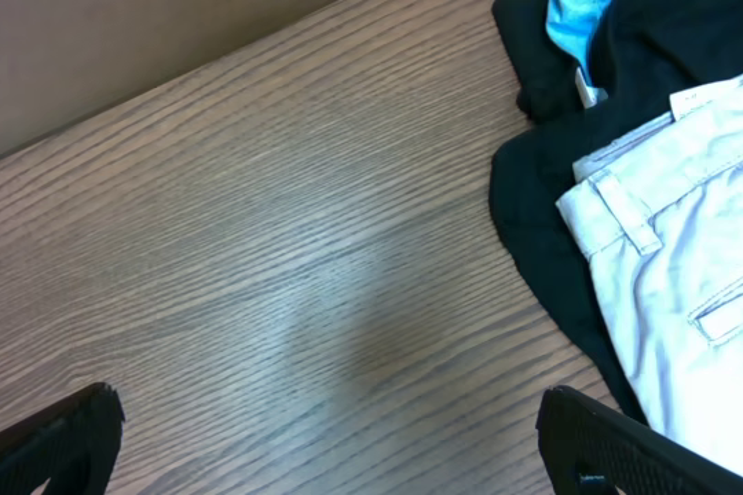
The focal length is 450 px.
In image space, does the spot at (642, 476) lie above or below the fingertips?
The spot at (642, 476) appears below the fingertips in the picture.
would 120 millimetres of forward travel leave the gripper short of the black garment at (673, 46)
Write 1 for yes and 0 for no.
1
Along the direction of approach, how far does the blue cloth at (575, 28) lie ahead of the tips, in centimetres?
Along the gripper's pointing direction, the blue cloth at (575, 28) lies ahead of the fingertips by 24.4 centimetres.
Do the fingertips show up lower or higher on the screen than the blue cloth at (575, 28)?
The fingertips are lower in the image.
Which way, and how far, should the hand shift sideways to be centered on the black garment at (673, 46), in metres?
Centering the tool tip on the black garment at (673, 46) calls for a sideways translation of 0.207 metres right.
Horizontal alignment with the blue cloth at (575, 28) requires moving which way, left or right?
Horizontally, the blue cloth at (575, 28) is offset from the gripper to the right.
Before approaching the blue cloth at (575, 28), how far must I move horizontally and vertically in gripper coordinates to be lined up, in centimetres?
The sideways and vertical offset from the gripper's axis to the blue cloth at (575, 28) is 15.6 centimetres right and 8.1 centimetres up.
